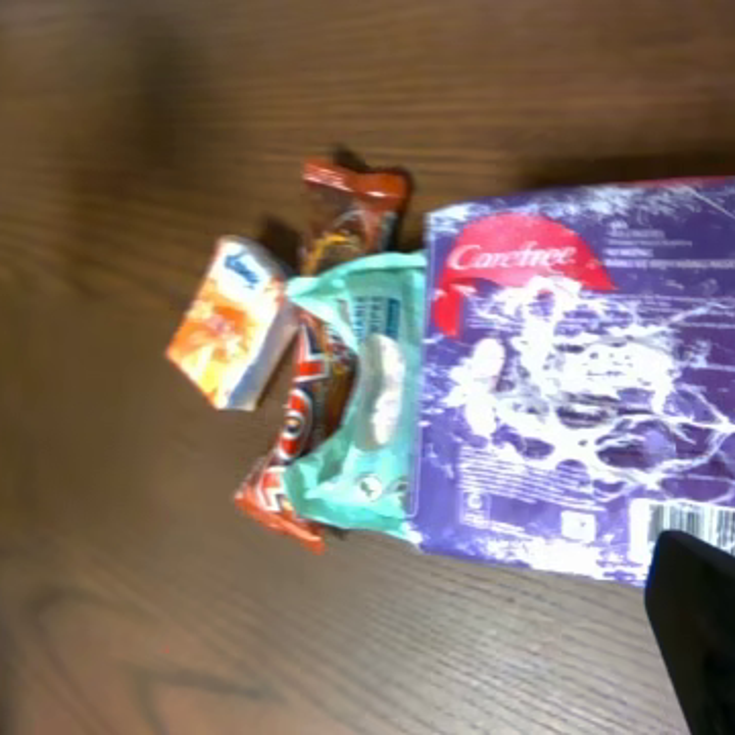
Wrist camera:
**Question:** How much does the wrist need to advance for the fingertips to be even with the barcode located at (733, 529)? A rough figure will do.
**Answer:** Roughly 3 inches ahead of the tips.

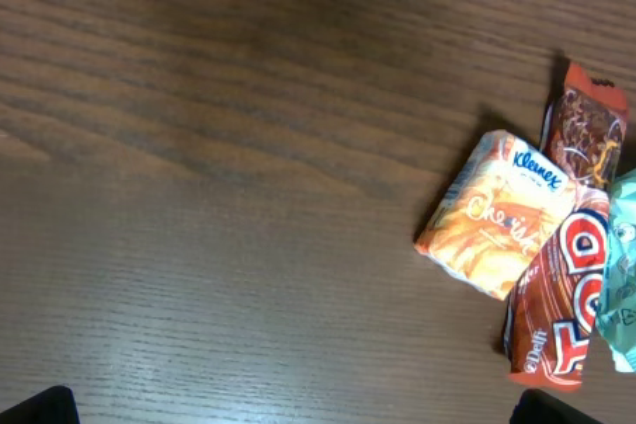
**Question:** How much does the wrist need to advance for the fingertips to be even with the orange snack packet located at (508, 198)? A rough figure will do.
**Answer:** Roughly 6 inches ahead of the tips.

